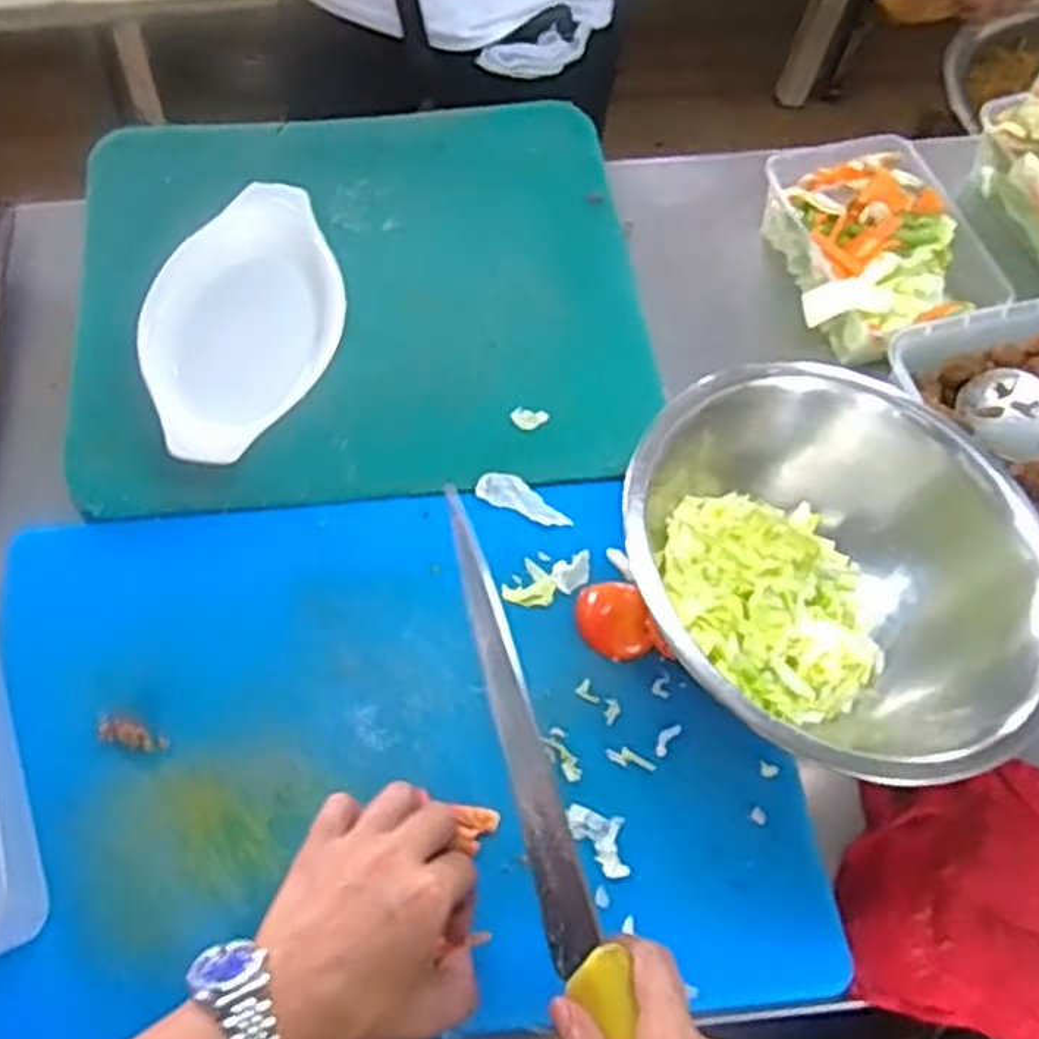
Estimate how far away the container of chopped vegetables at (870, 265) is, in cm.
70.0
